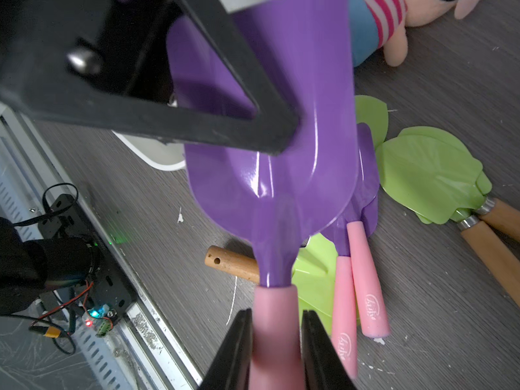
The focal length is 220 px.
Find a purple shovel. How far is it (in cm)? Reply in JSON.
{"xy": [270, 198], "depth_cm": 9.2}
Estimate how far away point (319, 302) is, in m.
0.240
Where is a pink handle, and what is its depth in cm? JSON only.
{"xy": [374, 317], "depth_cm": 19.9}
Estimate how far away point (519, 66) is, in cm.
22.9
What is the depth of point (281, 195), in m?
0.093
